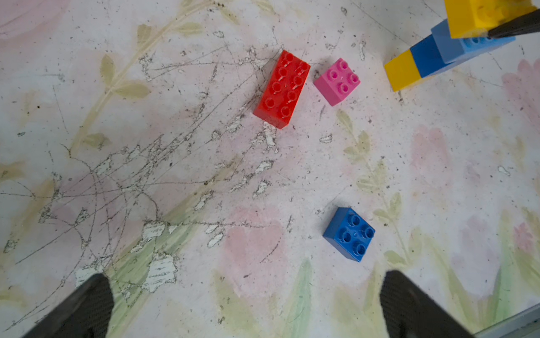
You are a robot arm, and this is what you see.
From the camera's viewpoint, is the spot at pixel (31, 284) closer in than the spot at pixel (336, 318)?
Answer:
yes
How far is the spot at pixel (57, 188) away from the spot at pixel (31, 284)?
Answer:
6.4 cm
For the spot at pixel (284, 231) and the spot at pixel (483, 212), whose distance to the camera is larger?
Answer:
the spot at pixel (483, 212)
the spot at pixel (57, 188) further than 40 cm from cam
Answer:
no
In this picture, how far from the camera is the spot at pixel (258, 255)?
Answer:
25.6 cm
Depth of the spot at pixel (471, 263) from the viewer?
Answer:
33.0 cm
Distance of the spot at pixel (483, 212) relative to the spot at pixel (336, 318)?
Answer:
20.8 cm
